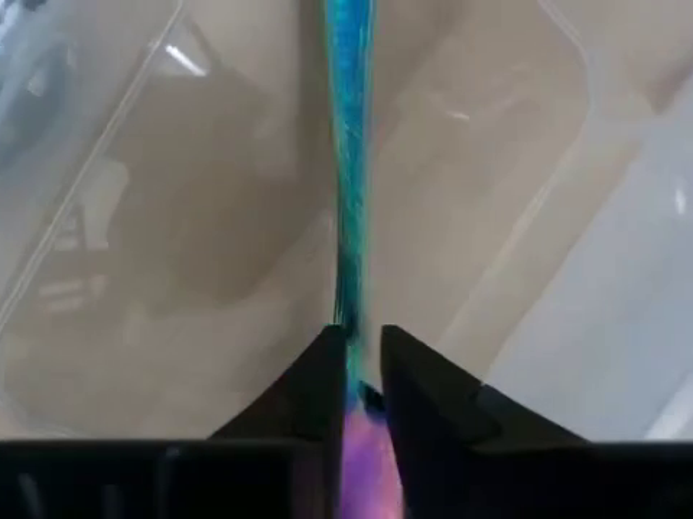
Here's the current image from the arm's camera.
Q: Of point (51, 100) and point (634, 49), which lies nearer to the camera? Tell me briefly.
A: Point (51, 100) is closest.
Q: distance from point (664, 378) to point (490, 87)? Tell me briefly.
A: I'd say 15.9 centimetres.
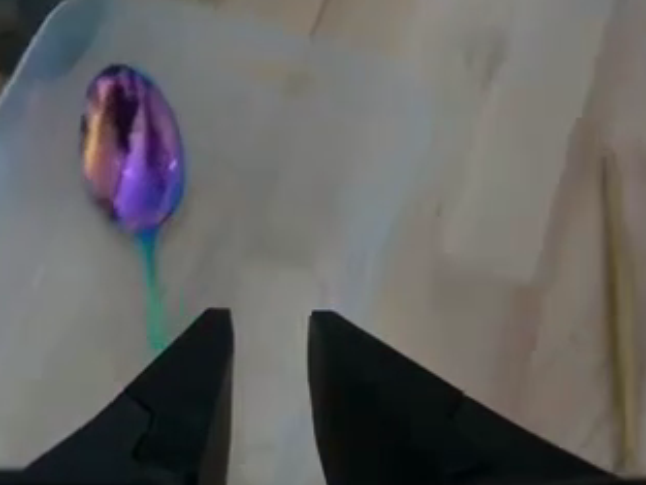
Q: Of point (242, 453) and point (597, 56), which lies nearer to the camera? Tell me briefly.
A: Point (242, 453) is closest.
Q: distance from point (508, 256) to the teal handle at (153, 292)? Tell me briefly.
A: I'd say 15.3 centimetres.
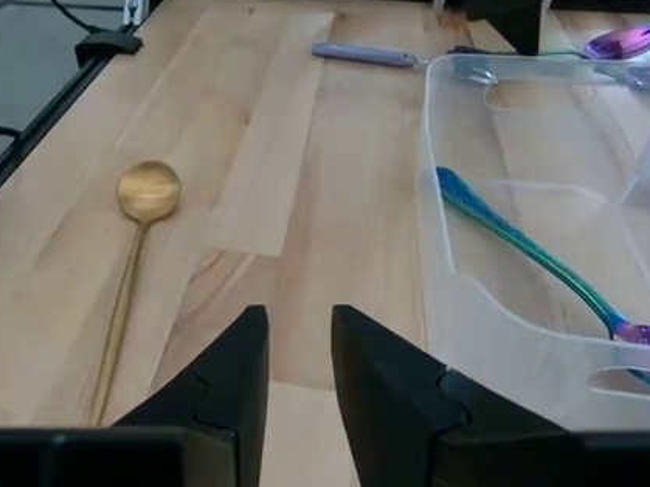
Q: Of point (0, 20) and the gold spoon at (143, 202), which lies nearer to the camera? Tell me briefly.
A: The gold spoon at (143, 202) is closest.
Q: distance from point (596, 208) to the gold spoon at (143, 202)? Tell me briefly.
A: I'd say 28.0 centimetres.
